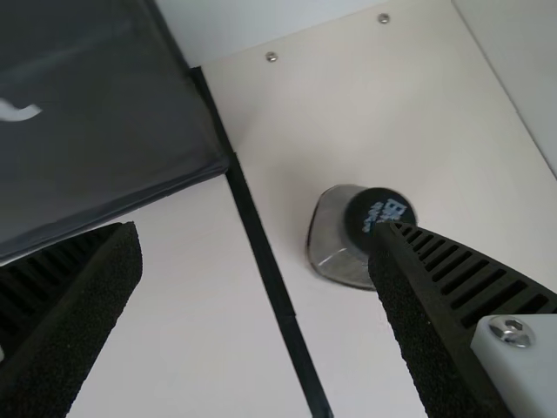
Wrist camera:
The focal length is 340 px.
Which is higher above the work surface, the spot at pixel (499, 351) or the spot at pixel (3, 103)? spot at pixel (499, 351)
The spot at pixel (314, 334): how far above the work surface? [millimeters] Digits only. 0
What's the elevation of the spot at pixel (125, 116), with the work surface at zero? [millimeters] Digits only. 151
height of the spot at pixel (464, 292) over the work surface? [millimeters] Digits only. 258
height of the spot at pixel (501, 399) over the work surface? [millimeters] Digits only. 278
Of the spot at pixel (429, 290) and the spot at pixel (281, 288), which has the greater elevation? spot at pixel (429, 290)
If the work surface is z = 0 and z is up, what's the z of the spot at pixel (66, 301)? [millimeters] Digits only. 262
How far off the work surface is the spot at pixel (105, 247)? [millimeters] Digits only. 242
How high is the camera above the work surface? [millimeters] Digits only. 339
